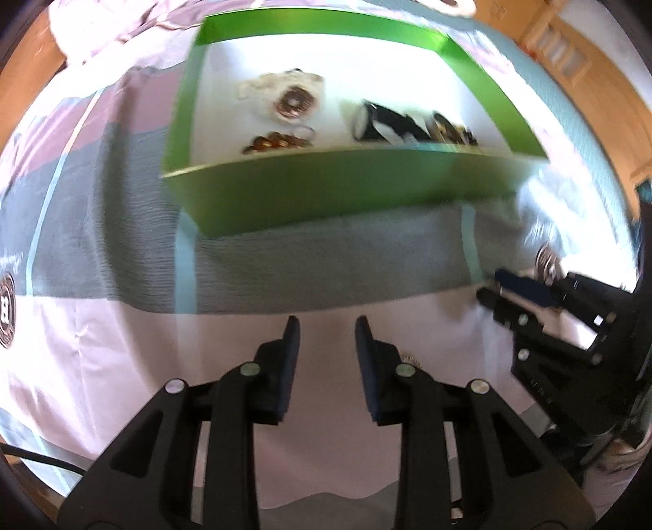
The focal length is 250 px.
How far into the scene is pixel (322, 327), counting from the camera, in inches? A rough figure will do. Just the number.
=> 6
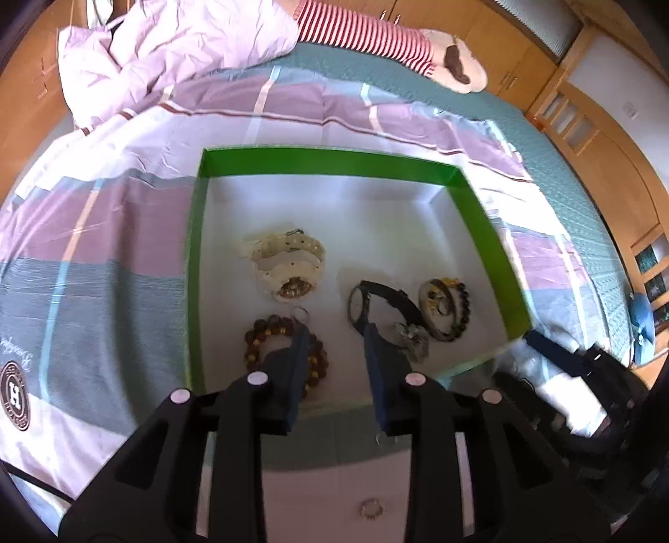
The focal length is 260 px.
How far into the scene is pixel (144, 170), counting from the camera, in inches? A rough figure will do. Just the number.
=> 9
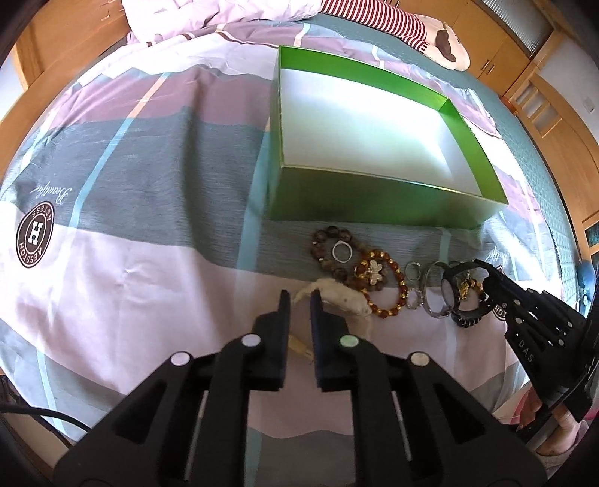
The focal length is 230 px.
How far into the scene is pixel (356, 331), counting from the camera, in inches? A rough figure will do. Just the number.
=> 7
